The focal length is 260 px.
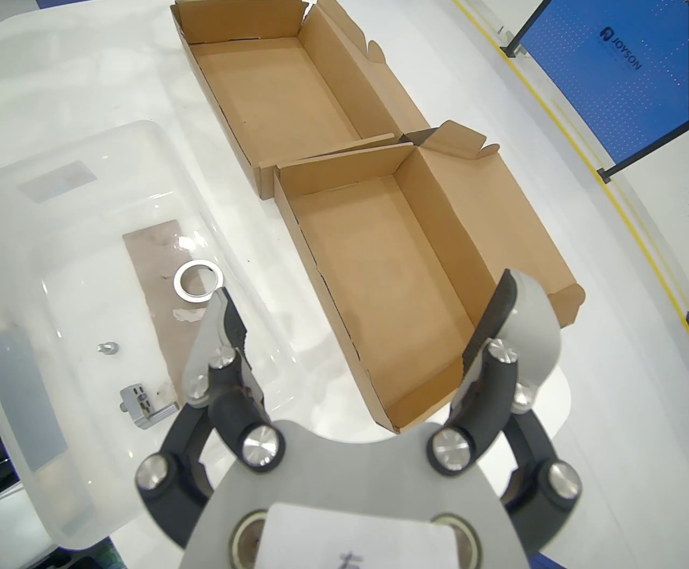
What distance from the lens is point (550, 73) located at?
7.726 feet

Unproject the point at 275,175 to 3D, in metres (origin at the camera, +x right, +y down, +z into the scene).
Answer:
(-0.090, -0.115, 0.302)

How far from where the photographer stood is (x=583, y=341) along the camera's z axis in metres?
1.526

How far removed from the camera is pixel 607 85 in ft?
6.574

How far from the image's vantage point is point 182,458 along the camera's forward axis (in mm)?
70

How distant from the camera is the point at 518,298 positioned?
0.285ft

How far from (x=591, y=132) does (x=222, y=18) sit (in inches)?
125.42

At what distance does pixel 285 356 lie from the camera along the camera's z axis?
30.1 centimetres

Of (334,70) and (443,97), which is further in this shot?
(443,97)

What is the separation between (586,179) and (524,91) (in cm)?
98.9

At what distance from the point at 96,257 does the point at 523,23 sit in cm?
377.9

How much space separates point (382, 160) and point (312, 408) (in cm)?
34.6

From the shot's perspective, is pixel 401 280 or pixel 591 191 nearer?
pixel 401 280

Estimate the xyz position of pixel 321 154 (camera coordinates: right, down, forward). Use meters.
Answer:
(-0.038, -0.149, 0.321)

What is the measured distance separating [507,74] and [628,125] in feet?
3.662

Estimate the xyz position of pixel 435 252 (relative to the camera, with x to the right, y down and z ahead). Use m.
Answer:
(0.134, -0.032, 0.413)

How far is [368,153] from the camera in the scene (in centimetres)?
34.9

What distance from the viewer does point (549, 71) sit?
2.349 metres

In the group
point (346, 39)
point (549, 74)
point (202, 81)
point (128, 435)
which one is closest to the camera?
point (128, 435)

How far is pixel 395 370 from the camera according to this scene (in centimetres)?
33.2

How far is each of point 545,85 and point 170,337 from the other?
11.668ft

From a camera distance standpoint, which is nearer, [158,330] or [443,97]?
[158,330]

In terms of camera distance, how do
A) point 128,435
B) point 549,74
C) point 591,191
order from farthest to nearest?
1. point 549,74
2. point 591,191
3. point 128,435
